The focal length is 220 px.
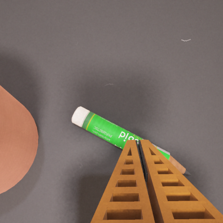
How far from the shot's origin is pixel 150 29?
20.6 centimetres

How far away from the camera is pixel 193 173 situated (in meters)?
0.173

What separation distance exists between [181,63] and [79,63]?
0.297ft

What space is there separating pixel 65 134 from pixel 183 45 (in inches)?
5.19

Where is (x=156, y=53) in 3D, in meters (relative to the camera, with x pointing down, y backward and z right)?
(-0.052, -0.199, 0.041)

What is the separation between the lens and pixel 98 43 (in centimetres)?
19.9

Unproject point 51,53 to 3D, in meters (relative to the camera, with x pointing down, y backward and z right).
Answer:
(-0.051, -0.194, -0.052)

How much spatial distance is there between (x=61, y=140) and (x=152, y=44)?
0.381ft

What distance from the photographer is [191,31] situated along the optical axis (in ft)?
0.680

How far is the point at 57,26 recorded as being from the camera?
20.2cm

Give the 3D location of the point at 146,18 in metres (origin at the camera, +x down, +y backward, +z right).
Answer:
(-0.088, -0.209, 0.033)

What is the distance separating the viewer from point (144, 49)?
20.0 cm

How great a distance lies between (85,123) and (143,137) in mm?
49

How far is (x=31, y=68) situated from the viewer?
7.47 inches

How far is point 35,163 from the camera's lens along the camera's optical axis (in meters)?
0.169

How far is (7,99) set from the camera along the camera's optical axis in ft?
0.412
